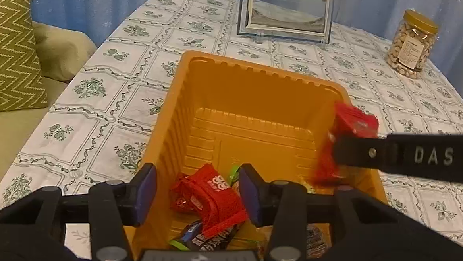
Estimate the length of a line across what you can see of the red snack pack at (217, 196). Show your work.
Physical size ≈ 3.5 cm
Endpoints: (195, 211), (231, 188)
Size in the image = √((231 - 195)² + (211 - 188)²) = 43 px
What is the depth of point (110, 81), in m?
0.40
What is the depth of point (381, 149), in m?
0.13
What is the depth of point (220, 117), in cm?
37.2
